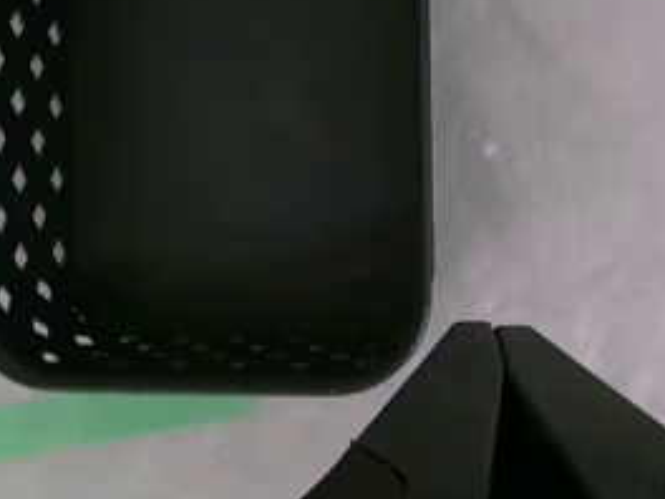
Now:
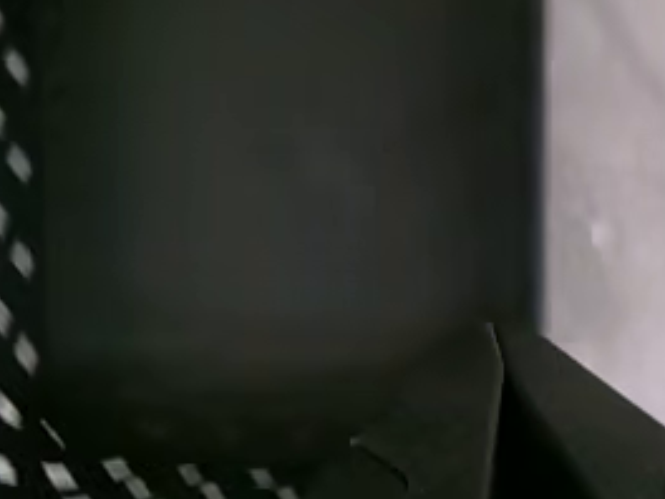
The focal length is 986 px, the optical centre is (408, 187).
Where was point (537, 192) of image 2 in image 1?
[425, 91]
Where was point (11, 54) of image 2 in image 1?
[53, 25]
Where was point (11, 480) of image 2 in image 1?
[47, 335]
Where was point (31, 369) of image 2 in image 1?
[61, 262]
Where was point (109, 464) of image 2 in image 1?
[121, 338]
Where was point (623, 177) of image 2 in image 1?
[508, 106]
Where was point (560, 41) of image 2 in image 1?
[459, 6]
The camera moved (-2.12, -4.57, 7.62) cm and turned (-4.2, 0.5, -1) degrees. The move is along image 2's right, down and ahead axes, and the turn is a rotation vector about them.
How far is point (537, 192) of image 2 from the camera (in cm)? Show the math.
Same point in image 1: (425, 91)
Lens distortion: small
Without the rotation = (425, 91) rotated by (4.2, -0.5, 1) degrees = (419, 18)
Parallax in y = 18 − 192 = -174 px
Pixels from centre = 18 − 187 = -169 px
Depth = (focal length × move down − pixels from centre × move ahead) / parallax = (986 × (-4.57) − (-169) × 7.62) / (-174) = (-4506.02 − (-1287.78)) / (-174) = -3218.24 / (-174) = 18.5 cm
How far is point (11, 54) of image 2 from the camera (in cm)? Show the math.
Same point in image 1: (53, 25)
Lens distortion: small
Without the rotation = (53, 25) rotated by (4.2, -0.5, 1) degrees = (41, -57)
Parallax in y = -57 − 54 = -111 px
Pixels from centre = -57 − 187 = -244 px
Depth = (focal length × move down − pixels from centre × move ahead) / parallax = (986 × (-4.57) − (-244) × 7.62) / (-111) = (-4506.02 − (-1859.28)) / (-111) = -2646.74 / (-111) = 23.8 cm
